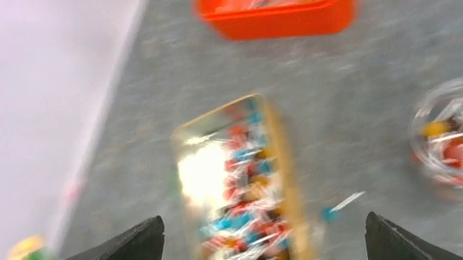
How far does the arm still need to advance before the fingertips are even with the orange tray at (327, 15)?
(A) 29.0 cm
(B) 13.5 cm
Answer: A
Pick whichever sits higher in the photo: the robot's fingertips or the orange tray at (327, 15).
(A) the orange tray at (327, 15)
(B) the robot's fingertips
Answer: A
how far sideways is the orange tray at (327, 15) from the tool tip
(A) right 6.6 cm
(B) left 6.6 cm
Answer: A
